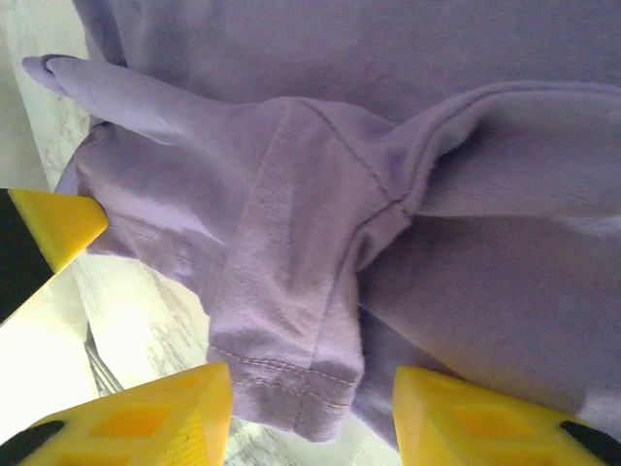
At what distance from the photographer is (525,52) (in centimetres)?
6.4

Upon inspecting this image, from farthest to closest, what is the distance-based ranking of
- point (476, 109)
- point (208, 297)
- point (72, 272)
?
1. point (72, 272)
2. point (208, 297)
3. point (476, 109)

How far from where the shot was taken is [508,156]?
0.207 ft

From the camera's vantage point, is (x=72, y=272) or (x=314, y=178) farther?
(x=72, y=272)

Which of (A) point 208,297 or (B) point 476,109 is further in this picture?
(A) point 208,297

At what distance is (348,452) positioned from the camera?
13.8 cm

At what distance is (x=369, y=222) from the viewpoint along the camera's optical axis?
0.238ft

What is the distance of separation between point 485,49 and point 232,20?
78mm

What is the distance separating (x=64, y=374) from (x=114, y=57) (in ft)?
1.599

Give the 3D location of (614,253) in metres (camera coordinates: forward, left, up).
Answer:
(0.063, -0.051, -0.003)

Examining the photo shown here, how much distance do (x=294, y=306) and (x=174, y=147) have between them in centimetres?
8.5

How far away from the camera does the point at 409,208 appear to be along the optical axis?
0.224 feet

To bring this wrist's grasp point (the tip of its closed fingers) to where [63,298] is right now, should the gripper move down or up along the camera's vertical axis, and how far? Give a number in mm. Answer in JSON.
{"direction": "down", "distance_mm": 41}

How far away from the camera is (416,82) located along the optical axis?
0.079 metres

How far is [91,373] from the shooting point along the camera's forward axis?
526 mm

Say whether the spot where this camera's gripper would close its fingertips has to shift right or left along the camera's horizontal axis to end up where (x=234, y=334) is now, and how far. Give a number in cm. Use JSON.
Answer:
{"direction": "left", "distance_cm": 2.0}

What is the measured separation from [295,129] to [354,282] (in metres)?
0.034

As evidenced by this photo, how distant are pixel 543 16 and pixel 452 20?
0.051 ft

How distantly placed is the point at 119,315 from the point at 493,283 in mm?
326

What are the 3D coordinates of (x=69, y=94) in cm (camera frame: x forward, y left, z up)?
(14.8, 9.4, 5.5)

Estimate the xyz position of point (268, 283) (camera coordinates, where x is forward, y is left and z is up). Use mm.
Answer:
(86, 9, -11)

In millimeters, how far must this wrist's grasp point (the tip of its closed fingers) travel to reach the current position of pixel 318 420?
15

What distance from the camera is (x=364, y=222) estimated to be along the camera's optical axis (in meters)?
0.073

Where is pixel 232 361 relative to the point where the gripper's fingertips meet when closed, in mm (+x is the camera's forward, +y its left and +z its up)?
(8, 21, 3)

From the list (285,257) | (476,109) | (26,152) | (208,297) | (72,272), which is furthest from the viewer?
(72,272)

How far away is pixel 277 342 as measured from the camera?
0.094 metres

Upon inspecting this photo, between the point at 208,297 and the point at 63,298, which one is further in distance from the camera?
the point at 63,298
